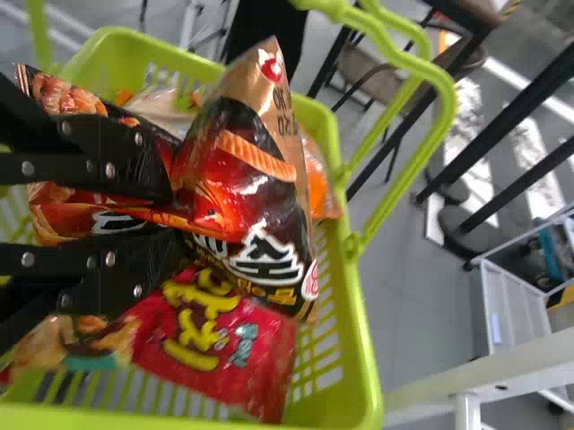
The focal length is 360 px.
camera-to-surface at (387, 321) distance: 5ft
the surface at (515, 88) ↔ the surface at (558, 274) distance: 10ft
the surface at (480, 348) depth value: 5ft
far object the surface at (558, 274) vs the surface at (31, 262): The surface at (558, 274)
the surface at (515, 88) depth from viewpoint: 13ft
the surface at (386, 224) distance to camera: 6ft
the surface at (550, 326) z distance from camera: 5ft
